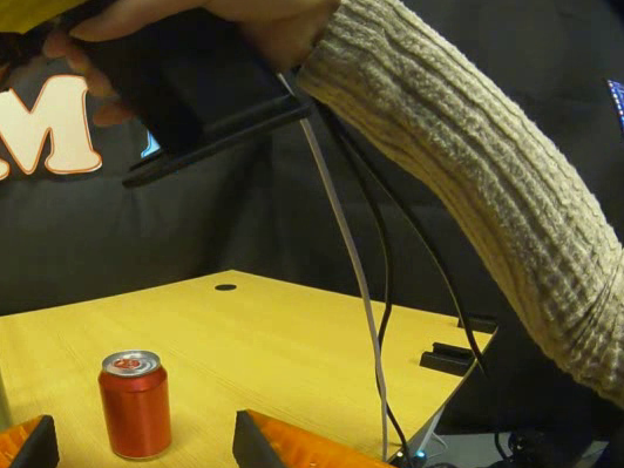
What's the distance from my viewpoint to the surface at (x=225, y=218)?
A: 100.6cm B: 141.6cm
A: 100.6cm
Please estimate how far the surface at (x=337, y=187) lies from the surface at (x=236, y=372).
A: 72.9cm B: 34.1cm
A: 72.9cm
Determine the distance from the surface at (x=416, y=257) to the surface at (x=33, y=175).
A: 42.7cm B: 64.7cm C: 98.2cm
C: 98.2cm
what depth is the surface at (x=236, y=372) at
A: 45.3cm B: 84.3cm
A: 45.3cm
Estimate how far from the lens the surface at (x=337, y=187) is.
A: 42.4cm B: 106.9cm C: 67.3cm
B: 106.9cm
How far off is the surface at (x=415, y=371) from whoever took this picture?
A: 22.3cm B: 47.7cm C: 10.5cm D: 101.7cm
B: 47.7cm
